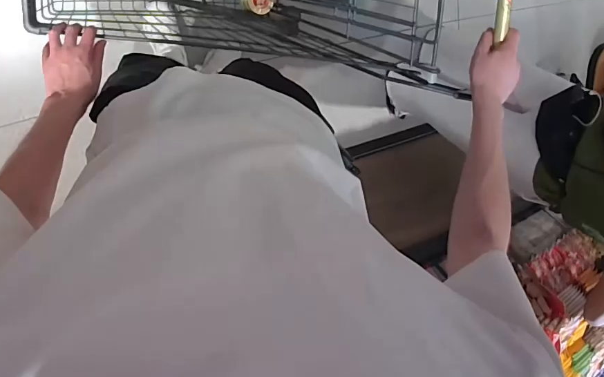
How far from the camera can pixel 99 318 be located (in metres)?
0.191

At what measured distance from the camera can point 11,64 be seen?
1.081m

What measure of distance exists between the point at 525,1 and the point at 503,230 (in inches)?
63.48

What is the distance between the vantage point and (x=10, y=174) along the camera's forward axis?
0.383m

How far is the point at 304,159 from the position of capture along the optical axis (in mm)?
470

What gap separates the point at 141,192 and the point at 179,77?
0.942 feet

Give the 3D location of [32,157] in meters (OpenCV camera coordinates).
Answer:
(-0.317, -0.028, 0.431)

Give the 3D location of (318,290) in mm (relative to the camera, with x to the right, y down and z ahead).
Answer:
(12, 64, 262)

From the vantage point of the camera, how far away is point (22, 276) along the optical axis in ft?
0.656

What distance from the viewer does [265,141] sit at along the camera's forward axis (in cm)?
45.3

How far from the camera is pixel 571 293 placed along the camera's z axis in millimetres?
1012

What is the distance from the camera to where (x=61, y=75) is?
0.547 meters

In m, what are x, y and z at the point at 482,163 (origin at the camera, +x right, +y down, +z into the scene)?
(0.250, -0.025, 0.547)

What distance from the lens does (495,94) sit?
605 mm
